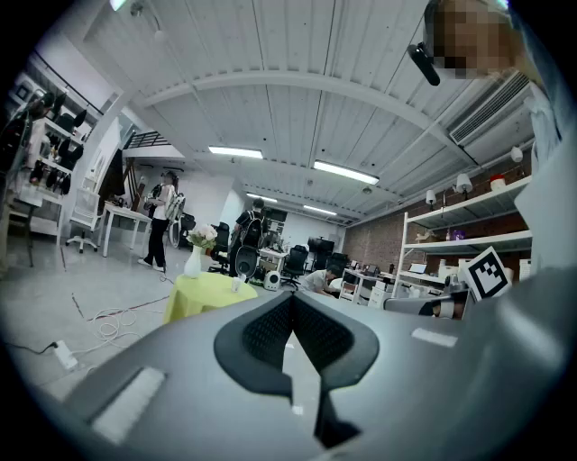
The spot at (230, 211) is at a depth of 4.61 m.
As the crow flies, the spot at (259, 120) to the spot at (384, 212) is 3.79 m.
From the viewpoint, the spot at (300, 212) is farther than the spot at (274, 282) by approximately 2.34 m.
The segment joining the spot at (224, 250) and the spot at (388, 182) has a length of 3.83 m.
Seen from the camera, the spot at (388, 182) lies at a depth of 2.65 m.
